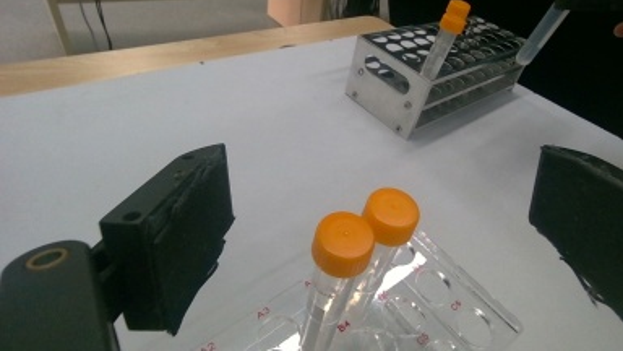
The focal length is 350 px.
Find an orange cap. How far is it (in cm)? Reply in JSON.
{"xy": [343, 246], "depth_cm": 11.6}
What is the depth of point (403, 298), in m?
0.162
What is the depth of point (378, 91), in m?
0.382
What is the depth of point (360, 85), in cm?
39.8
